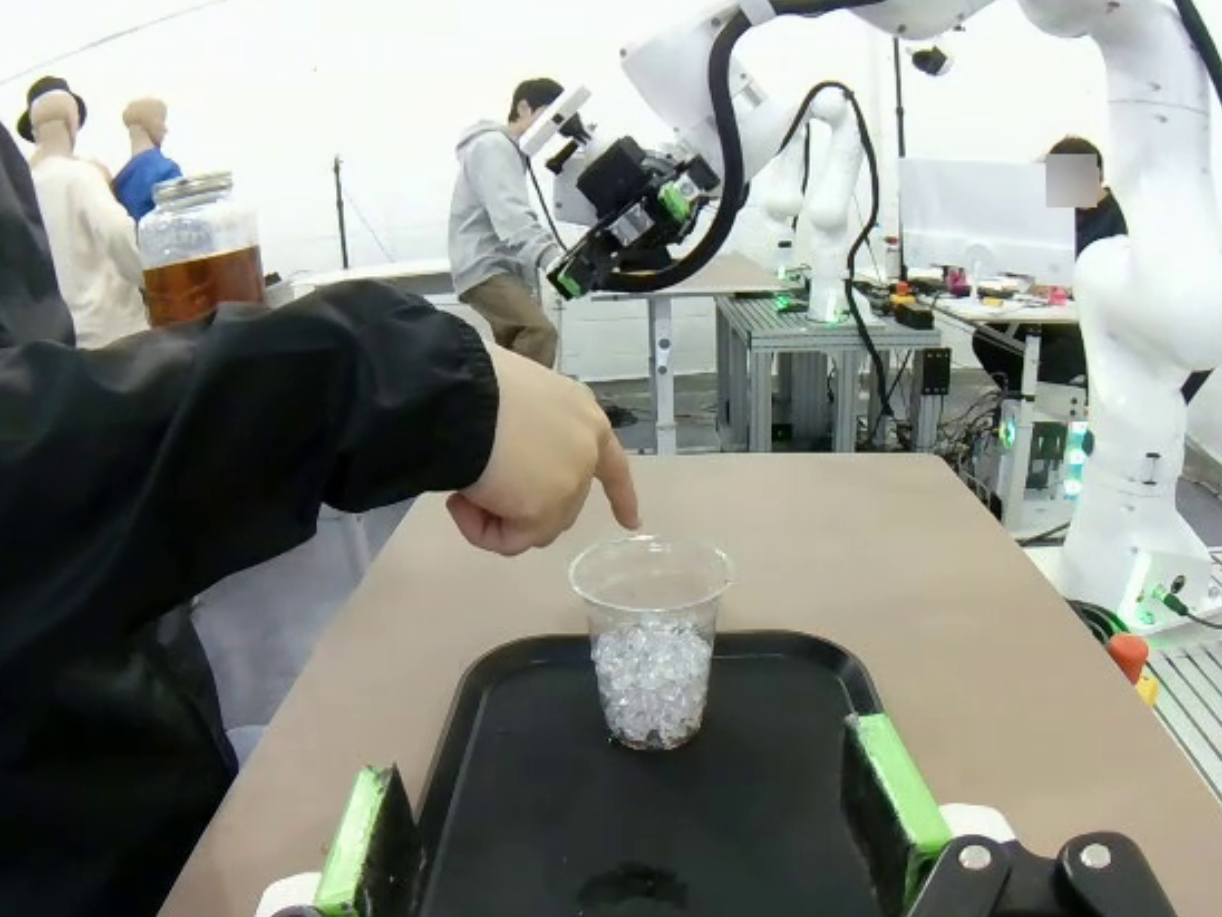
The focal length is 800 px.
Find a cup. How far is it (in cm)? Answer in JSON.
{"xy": [652, 641], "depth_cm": 42.0}
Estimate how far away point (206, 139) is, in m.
3.523
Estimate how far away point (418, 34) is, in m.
3.351
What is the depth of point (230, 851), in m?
0.388
